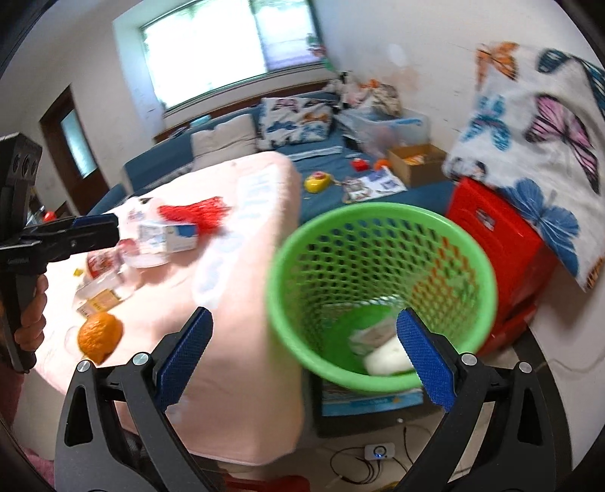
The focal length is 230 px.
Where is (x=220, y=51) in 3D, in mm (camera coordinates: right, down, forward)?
(-970, -2210, 1858)

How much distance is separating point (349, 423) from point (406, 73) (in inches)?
56.37

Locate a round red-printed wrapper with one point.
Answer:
(100, 263)

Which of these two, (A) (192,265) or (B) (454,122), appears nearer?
(A) (192,265)

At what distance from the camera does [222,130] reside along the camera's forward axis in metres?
1.702

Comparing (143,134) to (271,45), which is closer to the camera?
(143,134)

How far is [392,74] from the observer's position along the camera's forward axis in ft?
3.400

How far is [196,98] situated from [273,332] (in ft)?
9.541

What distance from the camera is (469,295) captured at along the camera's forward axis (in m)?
0.238

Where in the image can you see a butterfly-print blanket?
[541,144]

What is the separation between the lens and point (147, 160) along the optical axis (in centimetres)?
179.7

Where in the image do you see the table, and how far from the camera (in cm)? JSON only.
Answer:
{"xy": [242, 341], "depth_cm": 21.3}

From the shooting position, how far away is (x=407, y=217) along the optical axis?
1.071ft

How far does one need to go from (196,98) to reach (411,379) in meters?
3.005

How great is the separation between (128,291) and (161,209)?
0.159 m

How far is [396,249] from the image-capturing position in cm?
36.5

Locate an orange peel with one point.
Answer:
[100, 337]

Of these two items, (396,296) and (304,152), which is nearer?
(396,296)

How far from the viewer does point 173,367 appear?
6.6 centimetres

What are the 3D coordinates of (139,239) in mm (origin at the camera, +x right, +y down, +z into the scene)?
(-291, -8, 334)

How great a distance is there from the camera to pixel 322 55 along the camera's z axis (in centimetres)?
158.1

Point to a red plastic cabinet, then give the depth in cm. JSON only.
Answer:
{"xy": [499, 242], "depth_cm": 35.2}

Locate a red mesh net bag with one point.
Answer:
(197, 214)
